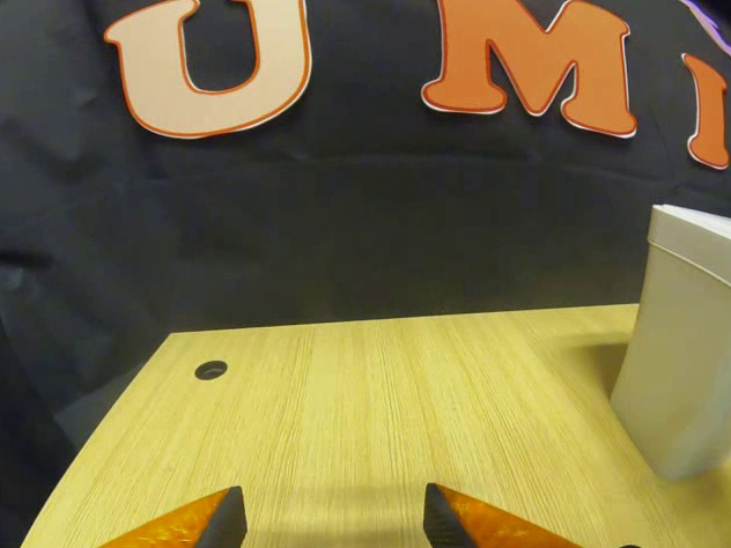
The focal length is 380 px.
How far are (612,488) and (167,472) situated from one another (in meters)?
0.45

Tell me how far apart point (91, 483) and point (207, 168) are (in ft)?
1.47

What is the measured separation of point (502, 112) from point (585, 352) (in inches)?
15.63

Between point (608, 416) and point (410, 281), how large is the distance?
34.3 cm

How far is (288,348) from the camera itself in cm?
50.2

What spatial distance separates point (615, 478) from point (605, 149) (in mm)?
490

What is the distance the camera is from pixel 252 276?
51.0cm

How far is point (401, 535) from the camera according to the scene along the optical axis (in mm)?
219

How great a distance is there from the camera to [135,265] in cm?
47.3

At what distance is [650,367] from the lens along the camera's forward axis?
0.30 meters

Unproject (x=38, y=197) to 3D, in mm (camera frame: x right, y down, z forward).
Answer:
(-454, -157, 367)

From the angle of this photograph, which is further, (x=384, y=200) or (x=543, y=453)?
(x=384, y=200)

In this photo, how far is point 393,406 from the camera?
0.38 m

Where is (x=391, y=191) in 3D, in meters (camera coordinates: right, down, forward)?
(0.035, -0.123, 0.469)

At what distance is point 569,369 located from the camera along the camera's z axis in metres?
0.44

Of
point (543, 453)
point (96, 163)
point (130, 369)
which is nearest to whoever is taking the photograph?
point (543, 453)

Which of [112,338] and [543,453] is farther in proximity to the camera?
[112,338]

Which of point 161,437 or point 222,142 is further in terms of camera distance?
point 222,142

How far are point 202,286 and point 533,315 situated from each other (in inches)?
20.91

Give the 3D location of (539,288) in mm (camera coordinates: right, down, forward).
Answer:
(283, 16, 558)

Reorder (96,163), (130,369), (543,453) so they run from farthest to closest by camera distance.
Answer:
(130,369) > (96,163) > (543,453)

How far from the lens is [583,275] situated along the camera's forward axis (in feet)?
1.80

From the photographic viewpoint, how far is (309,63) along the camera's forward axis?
1.258ft
